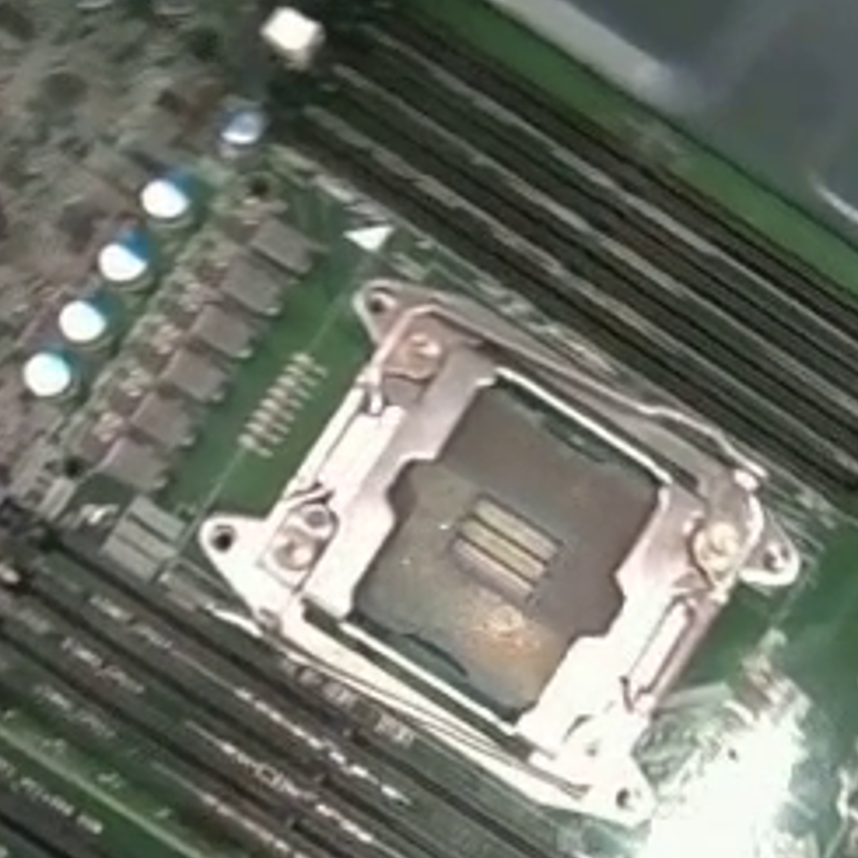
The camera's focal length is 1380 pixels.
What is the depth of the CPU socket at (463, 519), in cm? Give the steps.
True size ≈ 8.5 cm
Endpoints: (322, 435), (692, 656)
Size in the image = √((692 - 322)² + (656 - 435)²) = 431 px
Distance = focal length · true size / size in the image = 1380 · 8.5 / 431 = 27.2 cm
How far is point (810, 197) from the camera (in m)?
0.274
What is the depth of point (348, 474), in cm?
26.6
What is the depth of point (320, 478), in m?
0.270
